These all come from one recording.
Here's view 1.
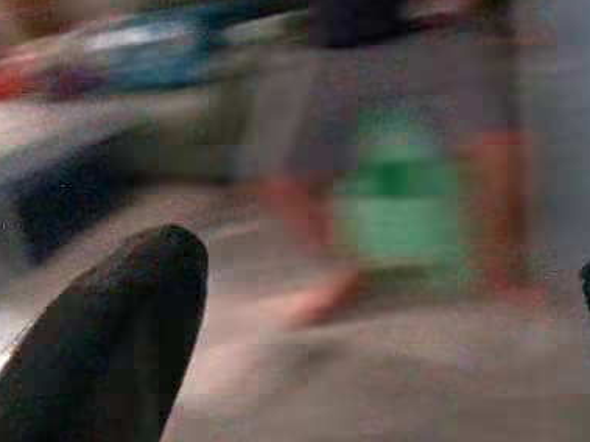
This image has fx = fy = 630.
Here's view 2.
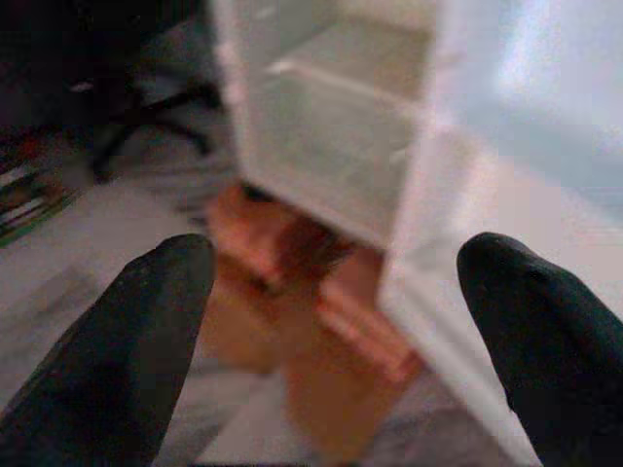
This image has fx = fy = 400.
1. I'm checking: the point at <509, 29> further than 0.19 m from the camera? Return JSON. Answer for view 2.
{"estimate": true}
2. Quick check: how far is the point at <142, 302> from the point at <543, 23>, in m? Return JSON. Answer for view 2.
{"estimate_m": 0.381}
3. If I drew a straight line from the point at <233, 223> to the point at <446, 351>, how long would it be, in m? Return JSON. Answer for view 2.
{"estimate_m": 0.545}
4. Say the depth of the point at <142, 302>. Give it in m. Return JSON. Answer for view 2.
{"estimate_m": 0.067}
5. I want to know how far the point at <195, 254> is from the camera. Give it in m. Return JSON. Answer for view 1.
{"estimate_m": 0.099}
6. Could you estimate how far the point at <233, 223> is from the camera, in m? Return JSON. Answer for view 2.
{"estimate_m": 0.896}
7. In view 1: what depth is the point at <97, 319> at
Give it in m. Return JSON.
{"estimate_m": 0.076}
